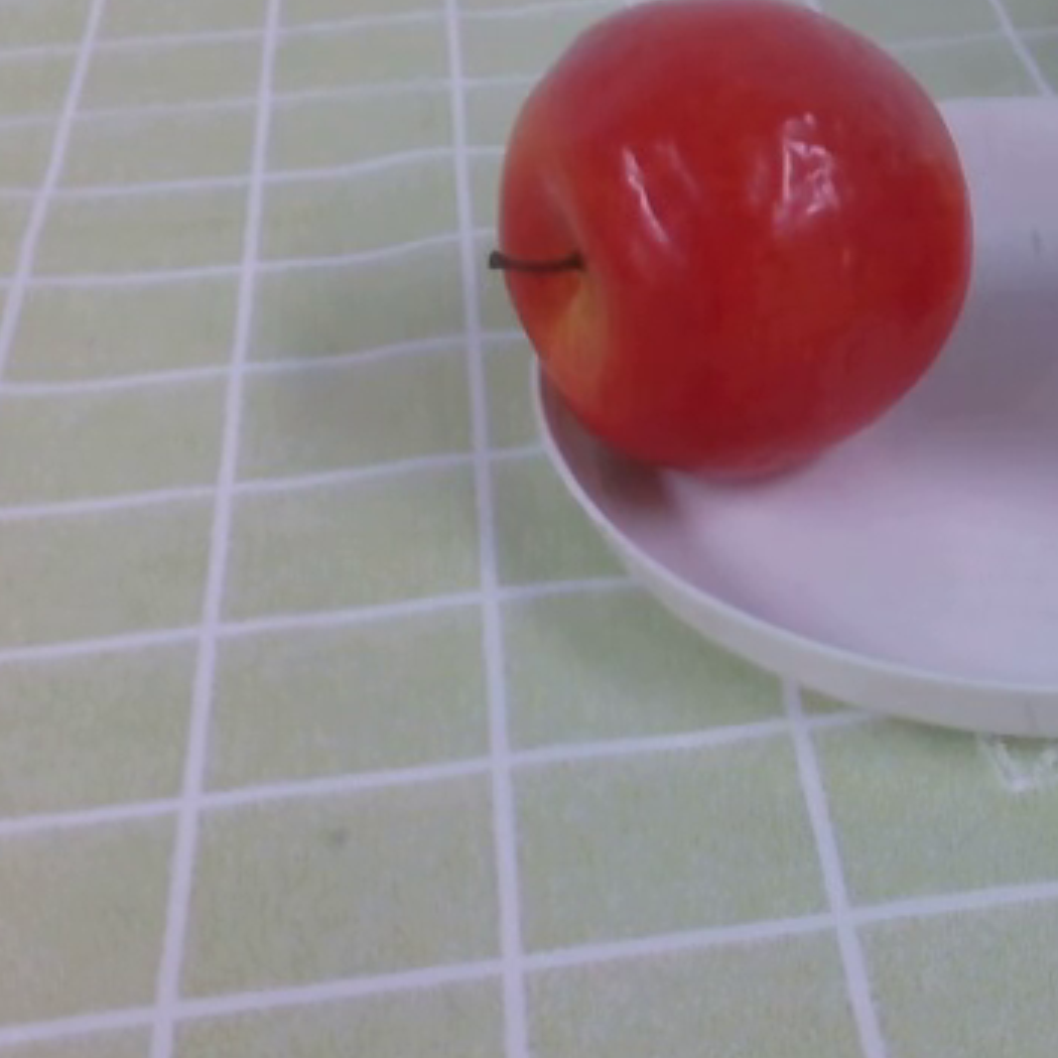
Operator: Which way, right or left, should the white plate located at (1017, 563) be pushed, as seen from the camera, to bring it to the middle of the picture?
A. left
B. right
Robot: A.
Operator: If this image were displayed mirrored, would the part of the white plate located at (1017, 563) show up on the left or right half?
A. left
B. right
Robot: A.
